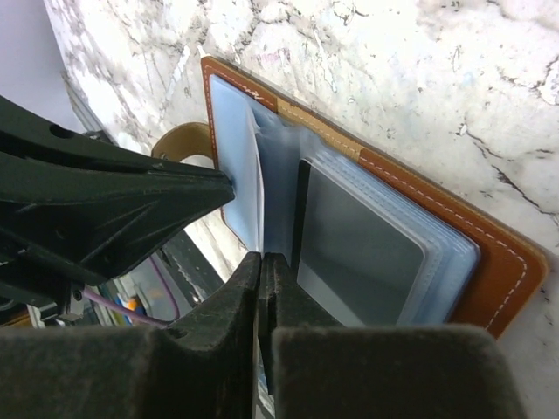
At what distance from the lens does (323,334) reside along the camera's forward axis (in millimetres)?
33

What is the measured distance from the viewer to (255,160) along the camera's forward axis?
159 mm

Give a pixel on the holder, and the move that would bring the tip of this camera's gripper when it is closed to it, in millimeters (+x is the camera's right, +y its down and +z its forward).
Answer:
(503, 271), offset (60, -4, -59)

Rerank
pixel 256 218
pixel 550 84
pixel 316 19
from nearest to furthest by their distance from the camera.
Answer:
pixel 550 84 < pixel 316 19 < pixel 256 218

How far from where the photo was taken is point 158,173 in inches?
6.98

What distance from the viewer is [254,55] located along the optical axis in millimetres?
151

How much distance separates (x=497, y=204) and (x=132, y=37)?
265 mm

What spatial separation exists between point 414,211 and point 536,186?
0.102ft

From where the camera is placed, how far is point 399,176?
0.11 metres

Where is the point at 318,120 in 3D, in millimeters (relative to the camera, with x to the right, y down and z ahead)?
(13, -30, 129)

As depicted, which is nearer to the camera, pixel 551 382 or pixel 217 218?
pixel 551 382

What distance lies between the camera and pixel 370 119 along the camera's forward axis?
0.11m

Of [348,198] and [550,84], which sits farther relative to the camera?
[348,198]

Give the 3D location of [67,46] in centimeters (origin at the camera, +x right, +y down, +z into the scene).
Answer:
(-28.0, -21.5, 49.9)

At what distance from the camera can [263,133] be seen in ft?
0.49

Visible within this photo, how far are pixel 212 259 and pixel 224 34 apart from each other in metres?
0.18

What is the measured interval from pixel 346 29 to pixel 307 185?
2.13 inches

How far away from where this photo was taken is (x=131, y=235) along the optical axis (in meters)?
0.19
